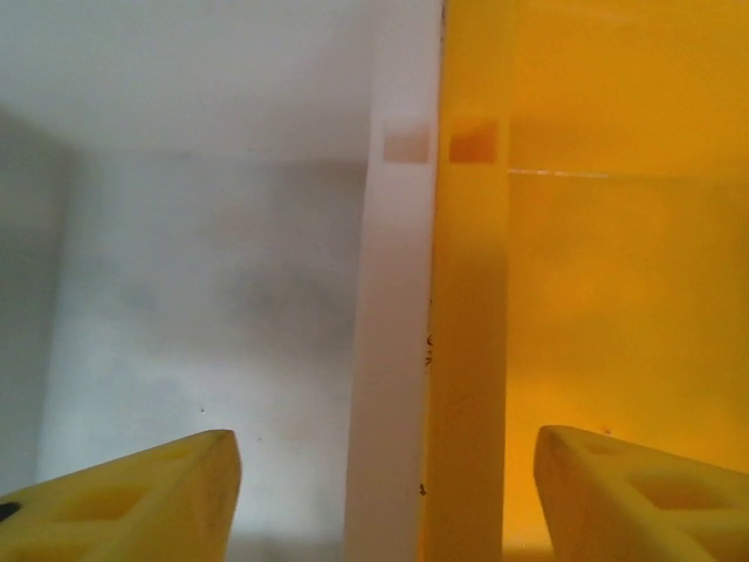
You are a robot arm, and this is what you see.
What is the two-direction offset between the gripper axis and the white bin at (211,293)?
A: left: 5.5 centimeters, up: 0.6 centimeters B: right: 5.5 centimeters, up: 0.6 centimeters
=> A
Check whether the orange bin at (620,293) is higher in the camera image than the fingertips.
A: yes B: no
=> A
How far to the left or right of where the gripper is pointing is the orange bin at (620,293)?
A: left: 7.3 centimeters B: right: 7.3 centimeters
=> B
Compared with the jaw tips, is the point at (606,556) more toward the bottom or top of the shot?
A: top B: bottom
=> B
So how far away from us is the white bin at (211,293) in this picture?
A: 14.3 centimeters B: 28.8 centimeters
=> A
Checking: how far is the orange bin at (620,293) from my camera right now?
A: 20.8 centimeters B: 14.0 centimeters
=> B
